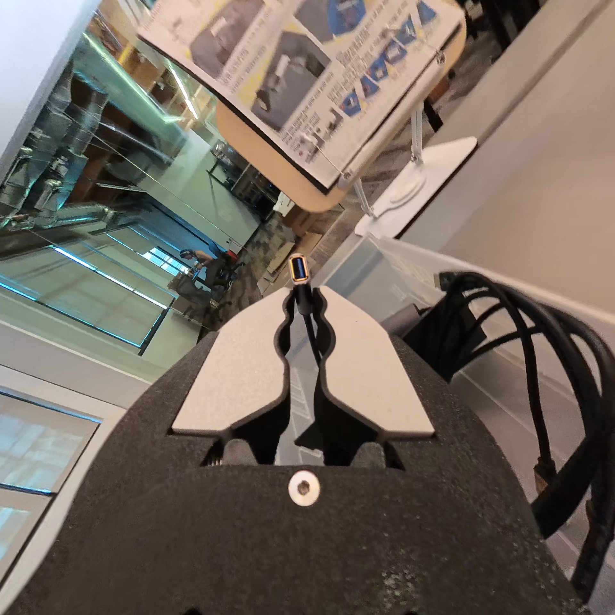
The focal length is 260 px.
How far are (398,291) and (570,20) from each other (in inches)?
21.53

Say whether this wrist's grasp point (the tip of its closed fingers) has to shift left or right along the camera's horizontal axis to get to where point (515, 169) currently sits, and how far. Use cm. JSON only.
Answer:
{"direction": "right", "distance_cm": 27.1}

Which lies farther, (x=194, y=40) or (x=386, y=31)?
(x=194, y=40)

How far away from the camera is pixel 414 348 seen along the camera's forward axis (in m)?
0.221

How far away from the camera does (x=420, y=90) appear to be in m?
0.357

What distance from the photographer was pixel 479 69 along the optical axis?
2.230 meters

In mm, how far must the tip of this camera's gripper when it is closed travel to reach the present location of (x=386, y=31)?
449

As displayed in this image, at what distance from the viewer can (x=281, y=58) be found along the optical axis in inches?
14.63

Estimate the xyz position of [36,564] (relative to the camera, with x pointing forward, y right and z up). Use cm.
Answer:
(161.5, -169.9, -160.9)

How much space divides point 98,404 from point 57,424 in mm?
352

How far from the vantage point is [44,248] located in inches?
162.90

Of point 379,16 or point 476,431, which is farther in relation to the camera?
point 379,16

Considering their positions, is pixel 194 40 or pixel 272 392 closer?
pixel 272 392

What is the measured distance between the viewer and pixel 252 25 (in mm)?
371

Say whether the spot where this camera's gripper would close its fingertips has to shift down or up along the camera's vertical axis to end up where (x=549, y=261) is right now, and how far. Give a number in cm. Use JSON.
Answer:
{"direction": "up", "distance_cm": 3.5}

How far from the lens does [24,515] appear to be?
179.8cm

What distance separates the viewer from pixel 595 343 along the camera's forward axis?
98mm

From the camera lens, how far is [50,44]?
1.798m

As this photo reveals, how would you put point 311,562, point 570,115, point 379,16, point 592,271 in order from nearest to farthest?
point 311,562, point 592,271, point 570,115, point 379,16

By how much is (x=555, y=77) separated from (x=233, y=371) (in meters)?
0.600

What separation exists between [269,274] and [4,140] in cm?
259.2

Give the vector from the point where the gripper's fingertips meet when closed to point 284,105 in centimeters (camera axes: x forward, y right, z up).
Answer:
(23.8, -3.2, 29.1)

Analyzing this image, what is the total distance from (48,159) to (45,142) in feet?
0.649

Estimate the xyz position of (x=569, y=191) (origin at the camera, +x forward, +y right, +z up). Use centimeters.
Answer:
(26.3, 26.8, 11.8)

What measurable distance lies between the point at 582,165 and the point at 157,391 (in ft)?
1.376

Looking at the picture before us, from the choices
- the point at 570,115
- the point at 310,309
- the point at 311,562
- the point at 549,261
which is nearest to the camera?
the point at 311,562

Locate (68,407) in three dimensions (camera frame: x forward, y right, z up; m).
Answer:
(2.473, -2.295, -0.956)
